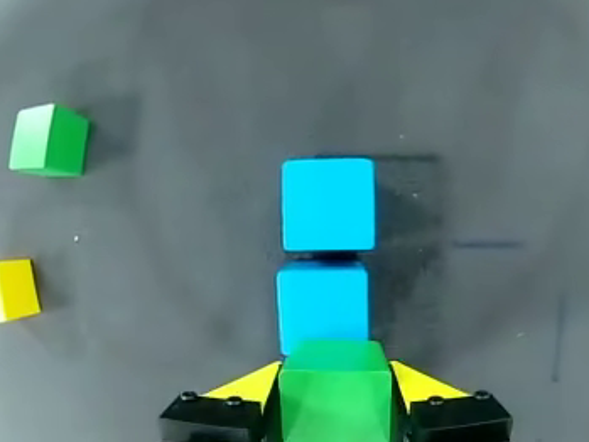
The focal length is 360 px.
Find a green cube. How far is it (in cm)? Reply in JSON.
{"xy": [335, 383], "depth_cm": 8.7}
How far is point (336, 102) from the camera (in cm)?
14.2
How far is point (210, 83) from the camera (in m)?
0.140
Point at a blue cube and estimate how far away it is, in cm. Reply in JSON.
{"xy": [328, 194], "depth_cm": 11.4}
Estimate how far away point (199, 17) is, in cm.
13.9
